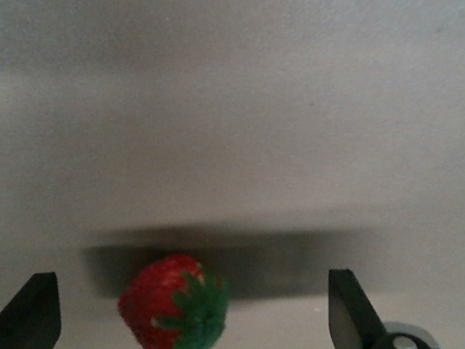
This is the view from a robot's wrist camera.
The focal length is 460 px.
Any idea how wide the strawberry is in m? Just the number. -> 0.032
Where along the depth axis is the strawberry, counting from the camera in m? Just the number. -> 0.141
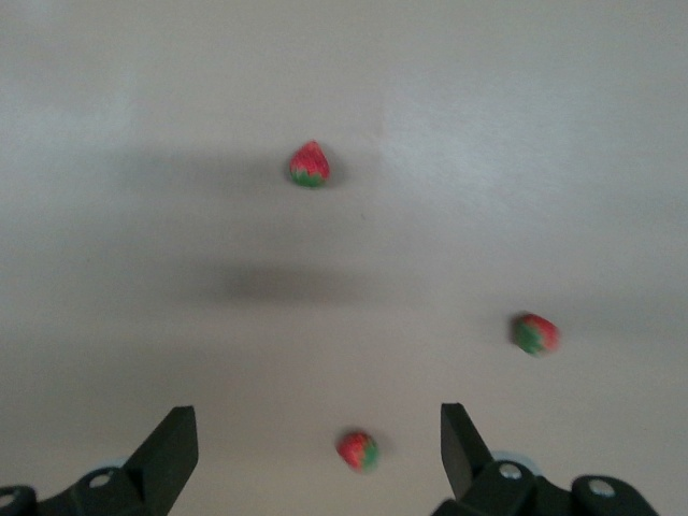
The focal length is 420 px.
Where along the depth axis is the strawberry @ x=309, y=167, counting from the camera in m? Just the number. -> 0.316
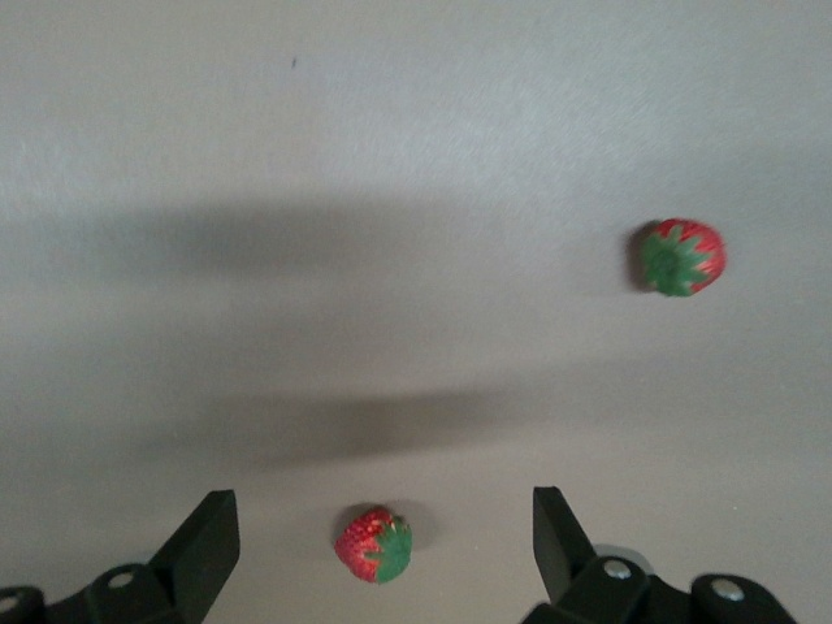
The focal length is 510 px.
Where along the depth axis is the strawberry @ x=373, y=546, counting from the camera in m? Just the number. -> 0.235
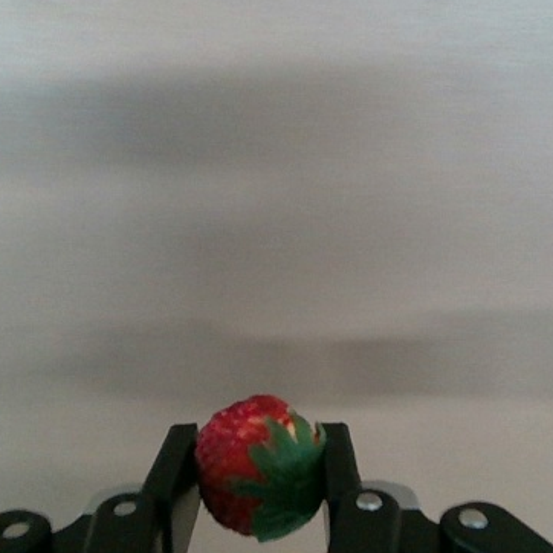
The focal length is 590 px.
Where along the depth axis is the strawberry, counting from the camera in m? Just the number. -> 0.135
